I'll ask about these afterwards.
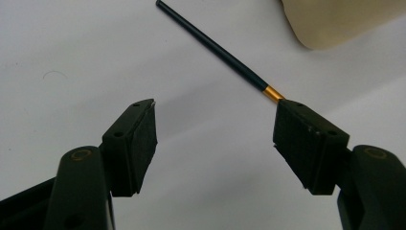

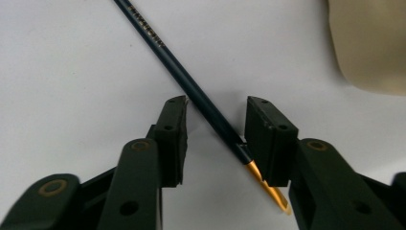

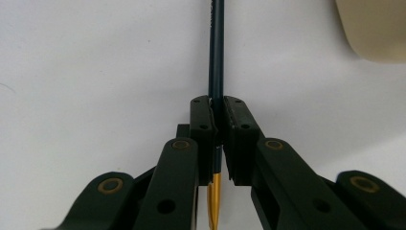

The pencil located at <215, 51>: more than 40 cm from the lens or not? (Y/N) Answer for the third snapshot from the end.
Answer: N.
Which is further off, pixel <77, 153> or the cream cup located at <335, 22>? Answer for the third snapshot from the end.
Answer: The cream cup located at <335, 22>.
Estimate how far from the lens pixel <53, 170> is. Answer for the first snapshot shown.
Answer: Approximately 15.4 cm.
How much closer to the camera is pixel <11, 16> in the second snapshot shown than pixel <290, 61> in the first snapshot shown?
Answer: 7.7 cm.
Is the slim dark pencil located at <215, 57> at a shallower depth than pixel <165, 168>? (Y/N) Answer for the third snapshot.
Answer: N.
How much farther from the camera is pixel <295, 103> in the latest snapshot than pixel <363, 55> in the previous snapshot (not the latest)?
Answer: 3.6 cm.
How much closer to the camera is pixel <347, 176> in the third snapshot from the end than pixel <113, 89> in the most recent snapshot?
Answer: 4.6 cm.
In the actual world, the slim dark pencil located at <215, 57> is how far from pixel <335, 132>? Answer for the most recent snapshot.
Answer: Approximately 8.8 cm.
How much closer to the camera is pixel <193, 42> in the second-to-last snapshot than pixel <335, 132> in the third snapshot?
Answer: 2.2 cm.
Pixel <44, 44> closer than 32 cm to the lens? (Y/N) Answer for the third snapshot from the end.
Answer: Y.
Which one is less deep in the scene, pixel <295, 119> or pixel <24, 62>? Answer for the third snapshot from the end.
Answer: Pixel <295, 119>.
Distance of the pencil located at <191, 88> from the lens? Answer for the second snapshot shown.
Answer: Approximately 10.5 cm.
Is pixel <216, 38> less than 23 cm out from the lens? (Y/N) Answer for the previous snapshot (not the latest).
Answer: Y.
